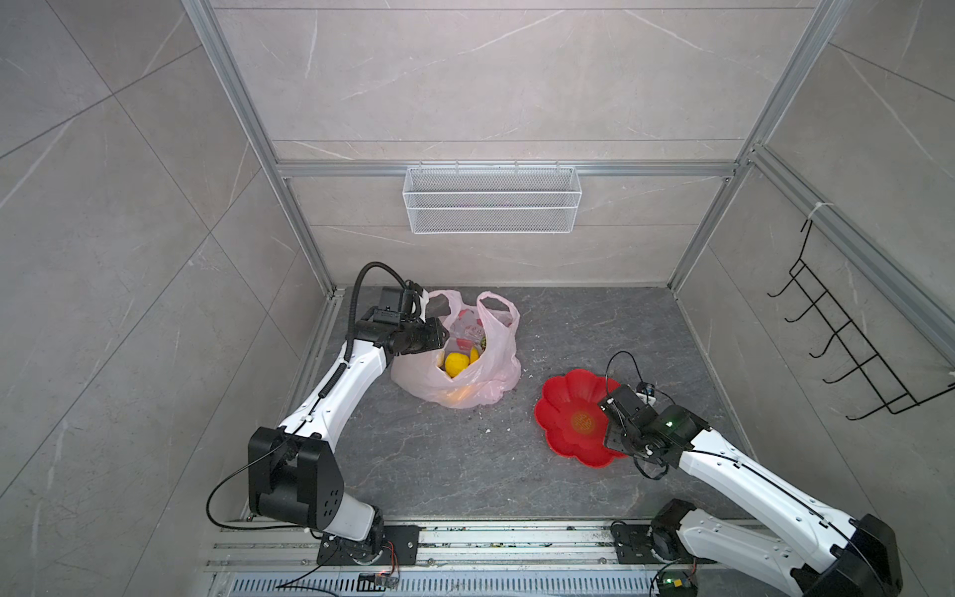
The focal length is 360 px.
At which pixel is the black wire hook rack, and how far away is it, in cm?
(836, 324), 71.3 cm
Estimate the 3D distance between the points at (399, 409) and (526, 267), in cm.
61.2
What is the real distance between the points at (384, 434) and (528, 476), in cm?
37.0
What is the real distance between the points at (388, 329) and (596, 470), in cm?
59.8
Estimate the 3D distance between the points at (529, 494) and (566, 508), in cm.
8.4
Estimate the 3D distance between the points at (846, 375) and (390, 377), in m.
0.98
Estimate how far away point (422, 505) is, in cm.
80.3
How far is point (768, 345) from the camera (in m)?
0.88
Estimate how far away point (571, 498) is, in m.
0.81
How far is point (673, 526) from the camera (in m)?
0.64
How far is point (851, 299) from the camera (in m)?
0.68
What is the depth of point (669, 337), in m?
1.10
